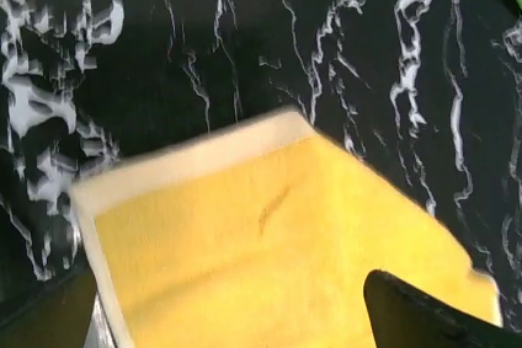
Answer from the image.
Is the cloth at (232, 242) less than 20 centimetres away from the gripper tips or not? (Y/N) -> Y.
